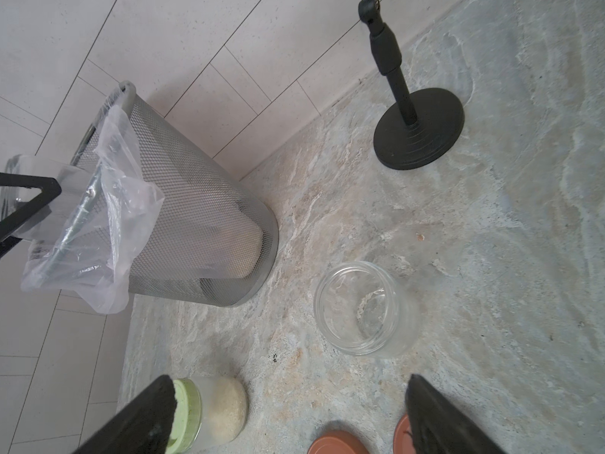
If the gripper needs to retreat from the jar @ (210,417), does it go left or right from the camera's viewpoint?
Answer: Right.
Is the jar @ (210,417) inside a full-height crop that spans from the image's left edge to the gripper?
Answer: Yes.
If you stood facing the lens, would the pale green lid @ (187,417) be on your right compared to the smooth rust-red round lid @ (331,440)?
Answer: Yes.
